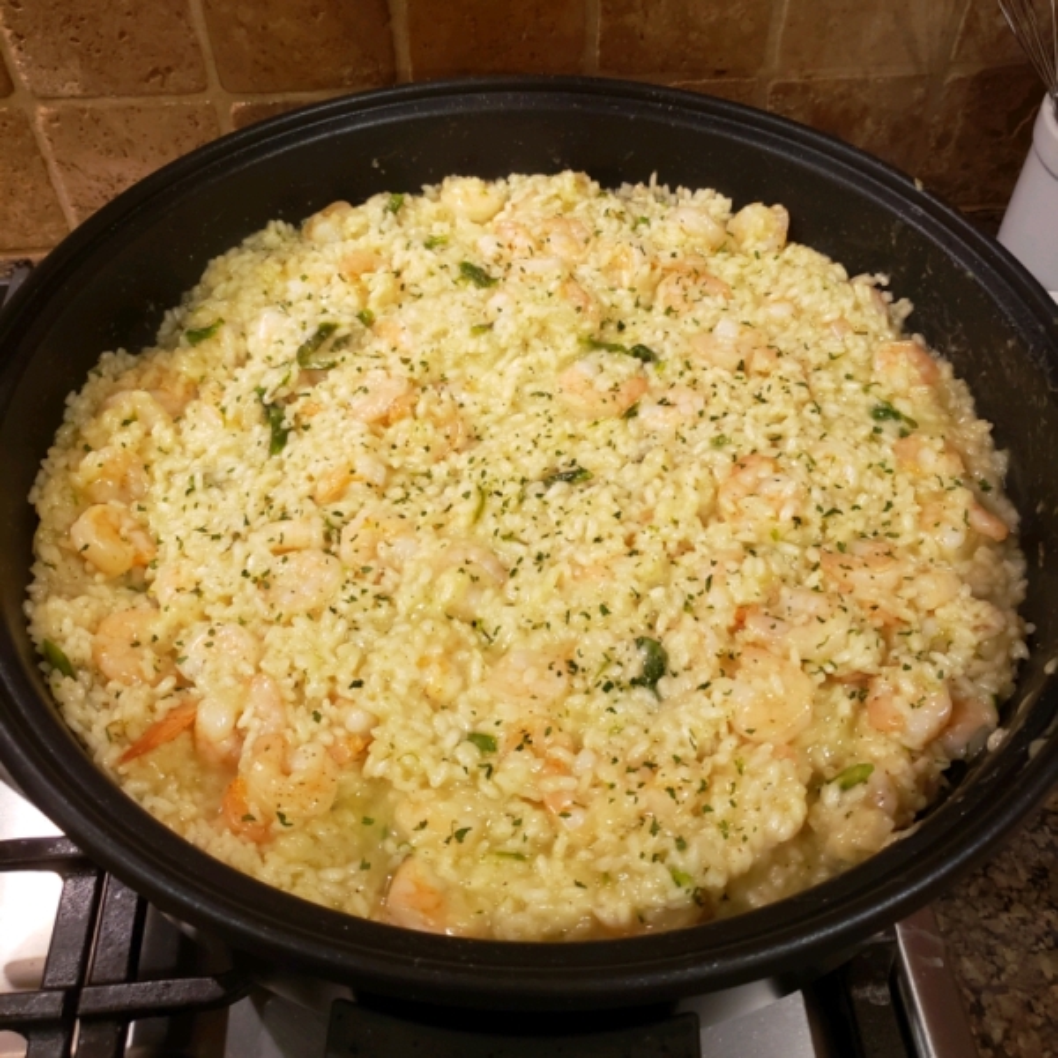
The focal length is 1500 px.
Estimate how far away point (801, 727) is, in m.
0.474
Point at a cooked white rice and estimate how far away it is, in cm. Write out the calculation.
Pixel: (528, 561)
Edge pixels: (41, 554), (1021, 568)
Apparent size = sqrt((1021 - 41)^2 + (568 - 554)^2) = 980 px
Actual size: about 33.2 cm
Depth = focal length * actual size / apparent size = 1500 * 33.2 / 980 = 50.8 cm
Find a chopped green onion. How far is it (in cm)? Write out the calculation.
Pixel: (625, 350)
Edge pixels: (584, 341), (658, 358)
Apparent size = sqrt((658 - 584)^2 + (358 - 341)^2) = 76 px
Actual size: about 2.9 cm
Depth = focal length * actual size / apparent size = 1500 * 2.9 / 76 = 57.2 cm
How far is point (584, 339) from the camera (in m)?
0.570
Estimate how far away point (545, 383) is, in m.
0.562
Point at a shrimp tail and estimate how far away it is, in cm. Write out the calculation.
Pixel: (163, 730)
Edge pixels: (119, 762), (196, 706)
Apparent size = sqrt((196 - 119)^2 + (762 - 706)^2) = 95 px
Actual size: about 3.0 cm
Depth = focal length * actual size / apparent size = 1500 * 3.0 / 95 = 47.4 cm
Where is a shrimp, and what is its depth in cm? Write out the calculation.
Pixel: (771, 697)
Edge pixels: (753, 648), (785, 741)
Apparent size = sqrt((785 - 753)^2 + (741 - 648)^2) = 98 px
Actual size: about 3.1 cm
Depth = focal length * actual size / apparent size = 1500 * 3.1 / 98 = 47.4 cm
